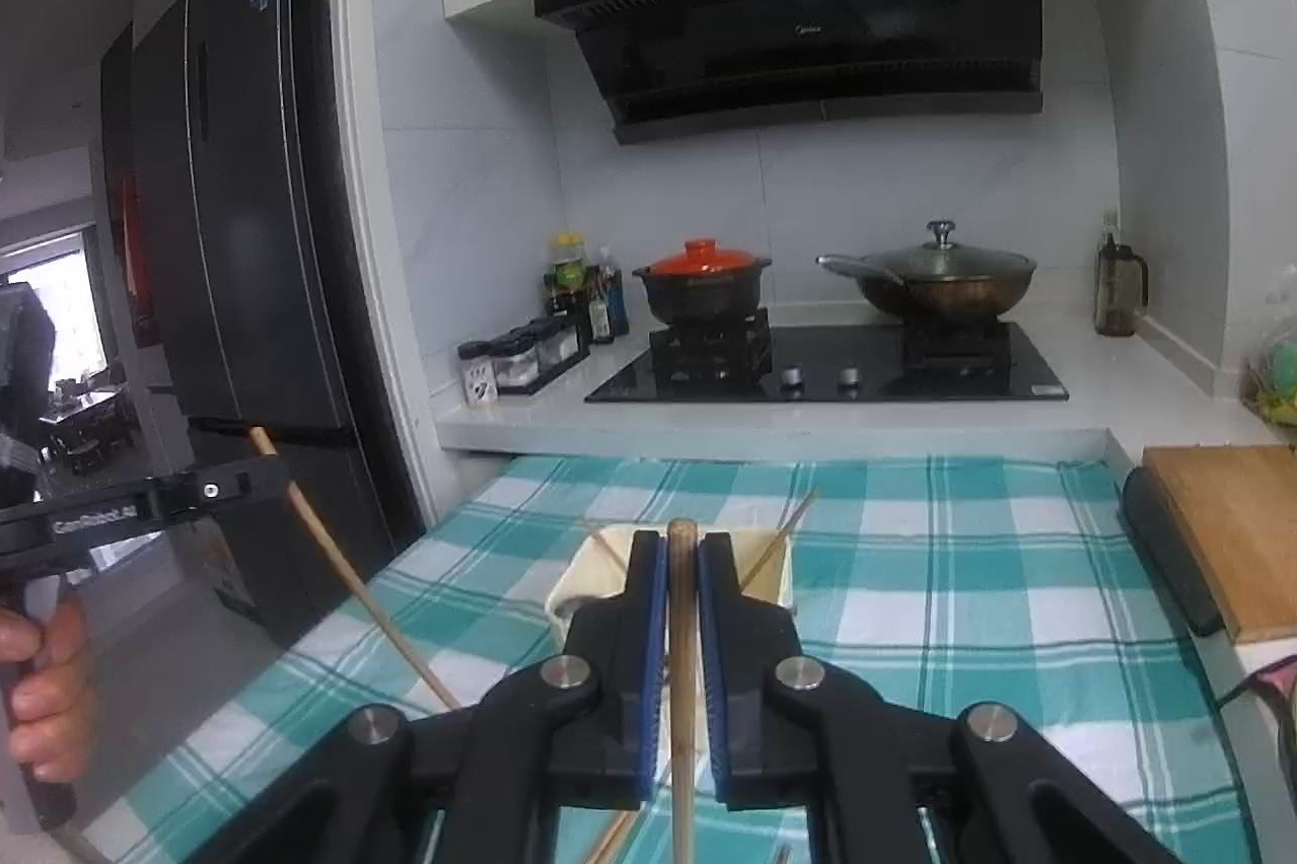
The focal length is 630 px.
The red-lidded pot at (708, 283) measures 20 cm across.
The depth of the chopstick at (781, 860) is 29 cm.
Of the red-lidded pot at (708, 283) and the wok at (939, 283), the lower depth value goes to the wok.
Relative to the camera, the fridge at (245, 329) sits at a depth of 105 cm.
